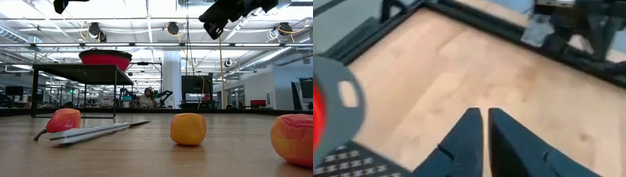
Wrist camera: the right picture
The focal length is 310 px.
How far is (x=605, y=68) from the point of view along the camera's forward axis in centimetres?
76.5

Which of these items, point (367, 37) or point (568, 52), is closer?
point (367, 37)

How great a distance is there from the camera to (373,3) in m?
2.446

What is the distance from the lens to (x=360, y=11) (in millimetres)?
2321

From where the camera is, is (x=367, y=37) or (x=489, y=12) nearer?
(x=367, y=37)

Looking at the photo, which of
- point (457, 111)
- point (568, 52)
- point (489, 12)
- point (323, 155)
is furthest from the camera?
point (489, 12)

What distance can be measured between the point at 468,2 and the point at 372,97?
47.6 cm

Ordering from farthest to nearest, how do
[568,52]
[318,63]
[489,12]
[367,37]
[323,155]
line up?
[489,12] → [568,52] → [367,37] → [318,63] → [323,155]

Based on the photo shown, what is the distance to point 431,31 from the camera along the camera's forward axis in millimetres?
754

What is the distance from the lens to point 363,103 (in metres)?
0.259

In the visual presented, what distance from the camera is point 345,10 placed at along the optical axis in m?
2.284

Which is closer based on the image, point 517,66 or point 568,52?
point 517,66

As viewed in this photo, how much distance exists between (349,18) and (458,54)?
5.832 ft

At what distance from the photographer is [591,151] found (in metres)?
0.588

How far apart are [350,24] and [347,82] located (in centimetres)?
208.1

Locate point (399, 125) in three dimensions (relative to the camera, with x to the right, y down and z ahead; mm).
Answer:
(-119, 61, 525)

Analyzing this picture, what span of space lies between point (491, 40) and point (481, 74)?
150mm

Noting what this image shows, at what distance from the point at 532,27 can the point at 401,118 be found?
46.0cm

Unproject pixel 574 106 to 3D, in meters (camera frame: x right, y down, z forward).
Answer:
(0.219, 0.037, 0.671)

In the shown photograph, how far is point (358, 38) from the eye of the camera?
0.676 meters

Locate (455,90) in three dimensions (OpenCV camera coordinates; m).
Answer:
(-0.030, 0.003, 0.621)

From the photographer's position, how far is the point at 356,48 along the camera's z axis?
622 mm

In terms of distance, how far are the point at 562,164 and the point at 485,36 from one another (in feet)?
2.437
